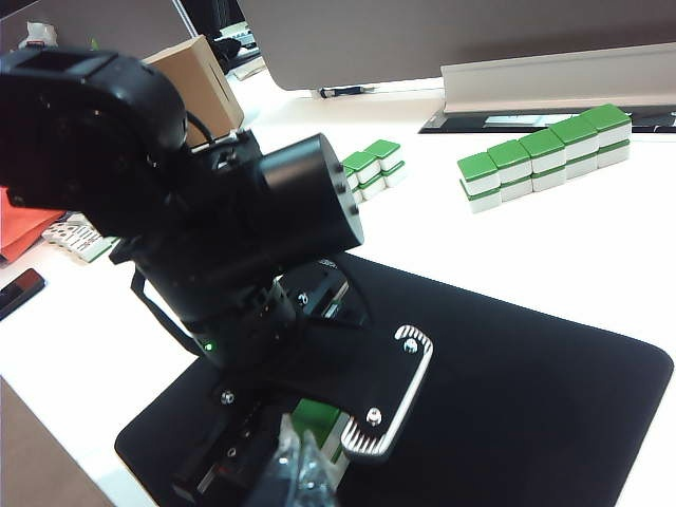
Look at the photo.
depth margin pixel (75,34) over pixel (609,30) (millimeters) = 566
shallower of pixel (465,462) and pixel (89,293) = pixel (465,462)
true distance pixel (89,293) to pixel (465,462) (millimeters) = 568
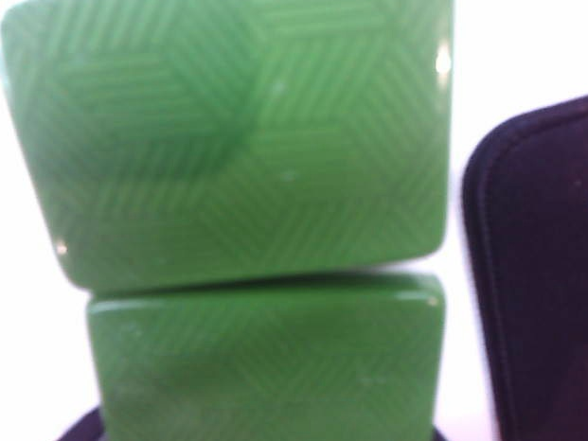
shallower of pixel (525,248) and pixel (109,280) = pixel (109,280)
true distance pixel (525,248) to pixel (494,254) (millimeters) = 7
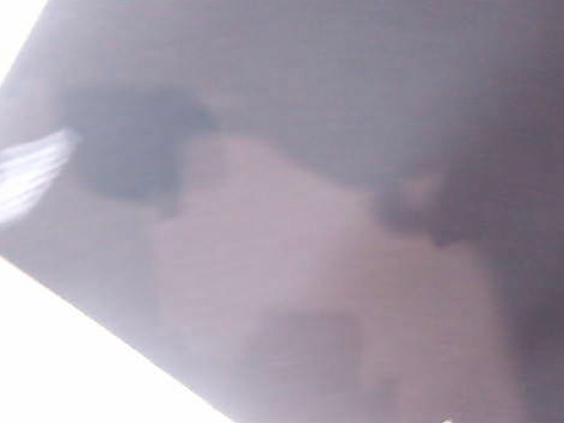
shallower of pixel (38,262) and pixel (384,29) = pixel (384,29)
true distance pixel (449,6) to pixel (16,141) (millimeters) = 121
